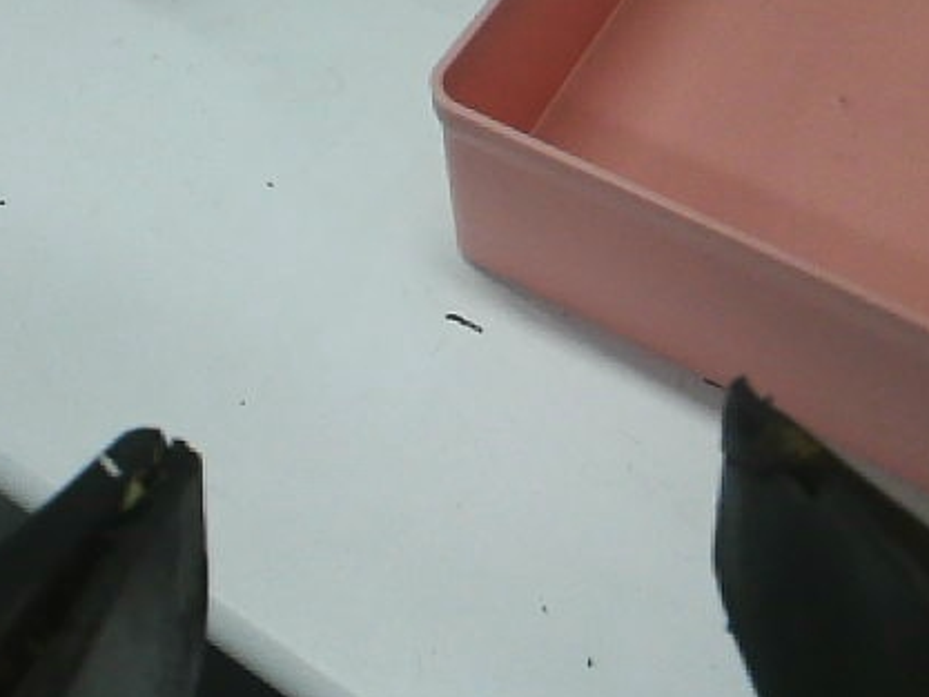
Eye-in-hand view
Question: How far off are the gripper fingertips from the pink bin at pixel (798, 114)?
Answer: 15.5 inches

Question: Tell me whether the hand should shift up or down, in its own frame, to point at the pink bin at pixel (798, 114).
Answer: down

